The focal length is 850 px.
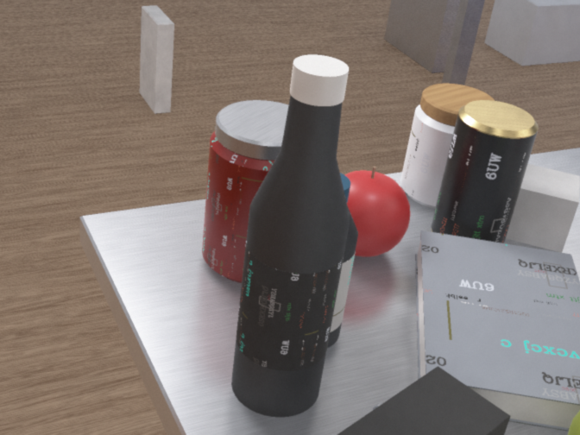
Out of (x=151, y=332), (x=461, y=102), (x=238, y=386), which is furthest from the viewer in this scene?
(x=461, y=102)

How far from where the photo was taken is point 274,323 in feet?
1.677

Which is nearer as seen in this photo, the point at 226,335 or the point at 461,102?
the point at 226,335

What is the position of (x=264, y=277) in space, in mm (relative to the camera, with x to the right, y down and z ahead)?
(-15, 35, 499)

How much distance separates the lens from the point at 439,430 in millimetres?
503

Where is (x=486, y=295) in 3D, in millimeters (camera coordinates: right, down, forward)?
(150, 60, 650)

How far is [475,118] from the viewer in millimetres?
692

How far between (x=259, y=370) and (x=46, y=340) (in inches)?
52.39

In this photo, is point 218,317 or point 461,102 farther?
point 461,102

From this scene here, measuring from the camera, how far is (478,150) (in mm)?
690

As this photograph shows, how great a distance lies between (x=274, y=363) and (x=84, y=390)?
121.7cm

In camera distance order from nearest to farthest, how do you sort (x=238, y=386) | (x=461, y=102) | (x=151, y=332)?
(x=238, y=386), (x=151, y=332), (x=461, y=102)

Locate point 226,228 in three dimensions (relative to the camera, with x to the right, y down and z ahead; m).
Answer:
(-0.048, 0.008, 0.642)

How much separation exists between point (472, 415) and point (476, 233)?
0.240m

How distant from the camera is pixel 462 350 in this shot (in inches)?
23.25

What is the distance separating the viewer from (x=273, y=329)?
0.514 meters

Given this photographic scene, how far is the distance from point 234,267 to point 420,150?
0.753 feet

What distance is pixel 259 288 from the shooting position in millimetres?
505

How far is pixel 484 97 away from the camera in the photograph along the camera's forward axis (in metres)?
0.785

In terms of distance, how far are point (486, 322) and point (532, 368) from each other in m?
0.052

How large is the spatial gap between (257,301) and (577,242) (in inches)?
15.52

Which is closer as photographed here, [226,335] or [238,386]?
[238,386]

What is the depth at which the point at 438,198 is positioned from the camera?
2.450 ft
